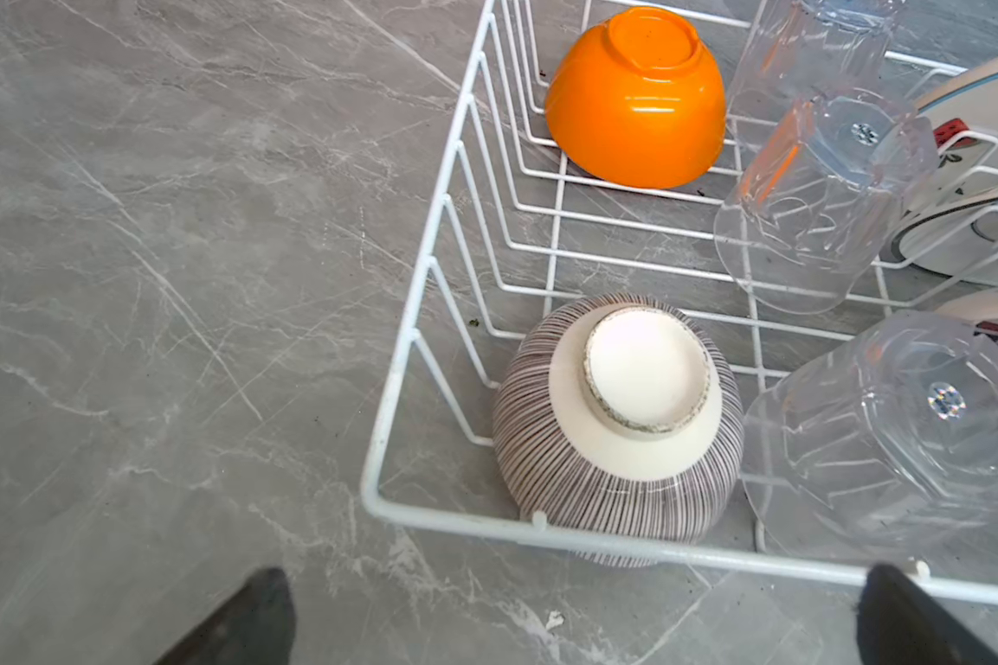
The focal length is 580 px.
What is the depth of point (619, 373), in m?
0.222
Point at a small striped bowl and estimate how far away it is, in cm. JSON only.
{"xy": [621, 413], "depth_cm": 21.6}
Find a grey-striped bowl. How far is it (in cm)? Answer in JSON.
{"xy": [586, 500], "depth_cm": 21.5}
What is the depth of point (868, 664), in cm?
9.4
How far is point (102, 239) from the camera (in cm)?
30.5
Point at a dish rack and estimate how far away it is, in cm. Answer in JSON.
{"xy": [540, 233], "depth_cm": 34.9}
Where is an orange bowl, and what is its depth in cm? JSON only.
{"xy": [638, 107], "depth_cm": 33.4}
